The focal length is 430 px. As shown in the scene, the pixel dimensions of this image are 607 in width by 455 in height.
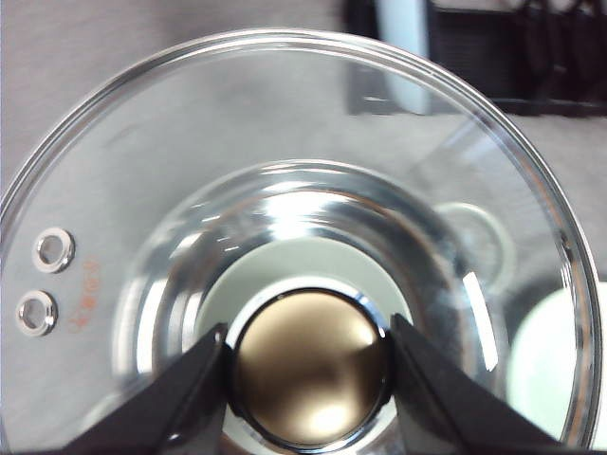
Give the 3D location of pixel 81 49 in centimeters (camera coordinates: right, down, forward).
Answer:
(-24.2, -18.3, 44.7)

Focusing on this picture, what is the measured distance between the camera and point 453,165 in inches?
8.01

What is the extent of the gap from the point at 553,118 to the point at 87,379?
0.559m

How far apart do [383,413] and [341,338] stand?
2.3 cm

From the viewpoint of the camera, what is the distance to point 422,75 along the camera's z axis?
179 mm

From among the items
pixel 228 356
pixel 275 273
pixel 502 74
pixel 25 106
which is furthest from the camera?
pixel 502 74

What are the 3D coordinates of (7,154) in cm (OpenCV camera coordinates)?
(-29.9, -7.1, 41.8)

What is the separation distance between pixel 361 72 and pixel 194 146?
82mm

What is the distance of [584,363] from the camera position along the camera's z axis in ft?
0.567

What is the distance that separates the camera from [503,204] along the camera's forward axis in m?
0.201

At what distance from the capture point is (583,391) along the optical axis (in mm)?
170

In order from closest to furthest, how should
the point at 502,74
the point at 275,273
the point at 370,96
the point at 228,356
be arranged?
the point at 228,356
the point at 275,273
the point at 370,96
the point at 502,74

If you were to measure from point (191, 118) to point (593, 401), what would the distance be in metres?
0.200

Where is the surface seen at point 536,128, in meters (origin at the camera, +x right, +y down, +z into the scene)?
(0.238, -0.106, 0.468)

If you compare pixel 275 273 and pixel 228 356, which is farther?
pixel 275 273

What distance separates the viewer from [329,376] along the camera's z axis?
10.6cm

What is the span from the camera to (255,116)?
7.68 inches

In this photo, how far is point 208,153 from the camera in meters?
0.203

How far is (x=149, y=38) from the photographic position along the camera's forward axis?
45.5cm

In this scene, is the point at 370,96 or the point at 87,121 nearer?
the point at 87,121

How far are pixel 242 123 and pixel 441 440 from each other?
0.155m

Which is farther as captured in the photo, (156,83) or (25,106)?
(25,106)

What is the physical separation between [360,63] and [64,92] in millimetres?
380
